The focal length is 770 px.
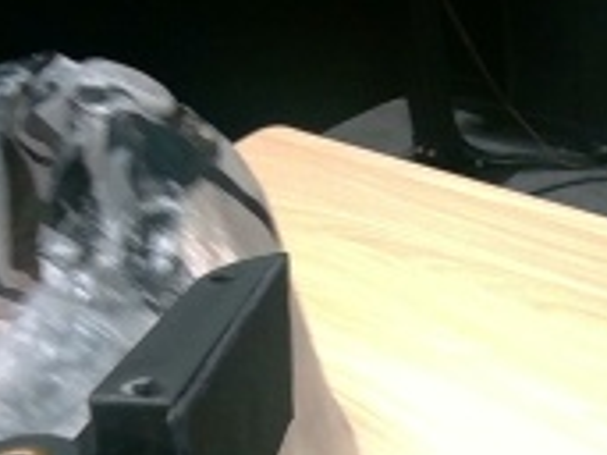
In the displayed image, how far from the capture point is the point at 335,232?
63.6cm

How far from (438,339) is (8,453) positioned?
17.69 inches

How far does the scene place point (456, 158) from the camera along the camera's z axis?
180.2 centimetres

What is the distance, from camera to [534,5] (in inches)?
62.92

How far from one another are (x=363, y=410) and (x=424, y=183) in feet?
0.839

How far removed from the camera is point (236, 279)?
0.096 metres

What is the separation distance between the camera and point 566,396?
0.432 meters

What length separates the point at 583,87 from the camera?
162.7 cm

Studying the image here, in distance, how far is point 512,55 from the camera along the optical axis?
1.694m

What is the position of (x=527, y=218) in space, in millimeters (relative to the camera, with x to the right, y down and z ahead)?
(175, -7, 584)

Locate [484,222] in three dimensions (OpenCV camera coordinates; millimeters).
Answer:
(143, -4, 593)

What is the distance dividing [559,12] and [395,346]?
1278mm

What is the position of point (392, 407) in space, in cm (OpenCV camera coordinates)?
(5.5, 10.9, 46.5)

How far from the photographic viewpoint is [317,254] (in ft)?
2.026

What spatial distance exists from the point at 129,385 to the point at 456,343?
1.449 feet

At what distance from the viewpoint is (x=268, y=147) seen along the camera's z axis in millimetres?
797

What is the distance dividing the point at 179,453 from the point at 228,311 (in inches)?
0.79
